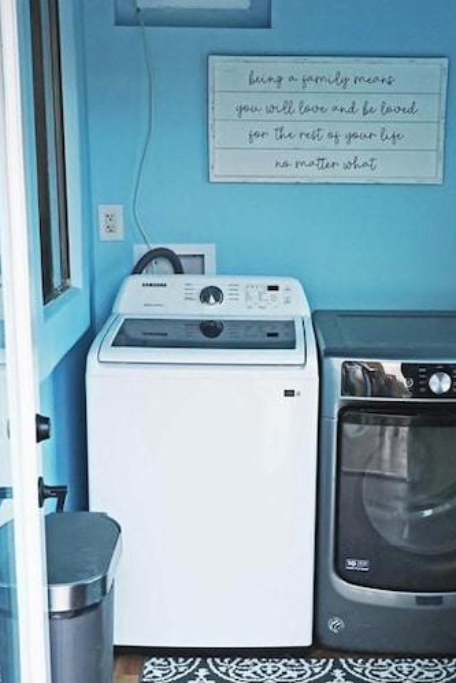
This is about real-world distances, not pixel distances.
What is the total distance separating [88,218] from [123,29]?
1.92 ft

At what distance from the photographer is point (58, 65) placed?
10.2 ft

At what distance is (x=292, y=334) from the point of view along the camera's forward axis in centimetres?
301

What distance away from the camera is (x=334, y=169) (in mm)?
3351

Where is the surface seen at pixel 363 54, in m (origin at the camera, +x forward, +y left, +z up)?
(3.30, -0.42, 0.89)

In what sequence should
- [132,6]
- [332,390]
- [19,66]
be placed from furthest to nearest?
[132,6], [332,390], [19,66]

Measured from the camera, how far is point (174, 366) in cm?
278

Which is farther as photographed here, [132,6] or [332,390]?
[132,6]

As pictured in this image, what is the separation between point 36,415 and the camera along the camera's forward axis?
1959mm

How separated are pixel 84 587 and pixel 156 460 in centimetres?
65

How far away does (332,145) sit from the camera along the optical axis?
131 inches

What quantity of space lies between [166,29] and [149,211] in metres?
0.56

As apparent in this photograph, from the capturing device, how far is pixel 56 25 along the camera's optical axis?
309 centimetres

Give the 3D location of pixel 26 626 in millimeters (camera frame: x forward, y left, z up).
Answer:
(1939, 369, -524)

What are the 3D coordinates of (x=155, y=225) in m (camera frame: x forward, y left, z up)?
(3.43, 0.23, 0.37)

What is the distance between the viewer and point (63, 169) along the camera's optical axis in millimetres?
3189

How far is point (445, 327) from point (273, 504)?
775mm

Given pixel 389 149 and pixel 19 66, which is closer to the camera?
pixel 19 66

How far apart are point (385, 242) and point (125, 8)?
3.57 ft

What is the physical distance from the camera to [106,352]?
9.27 feet

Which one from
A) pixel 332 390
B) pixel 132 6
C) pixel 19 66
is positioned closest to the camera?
pixel 19 66

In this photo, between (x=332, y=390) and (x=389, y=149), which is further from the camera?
(x=389, y=149)

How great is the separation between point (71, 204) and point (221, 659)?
55.4 inches
